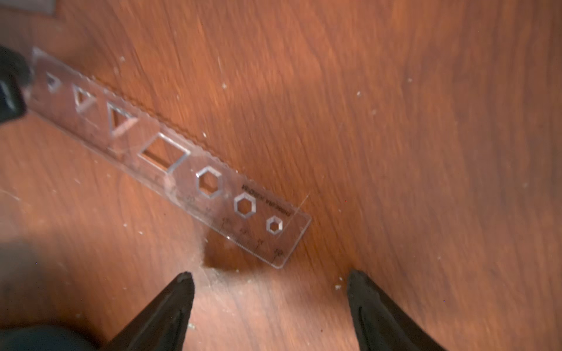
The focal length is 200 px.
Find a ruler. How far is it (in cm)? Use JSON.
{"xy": [254, 218], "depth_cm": 9.7}
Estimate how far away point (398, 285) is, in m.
0.095
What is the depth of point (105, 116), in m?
0.099
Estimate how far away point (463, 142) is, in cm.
8.4
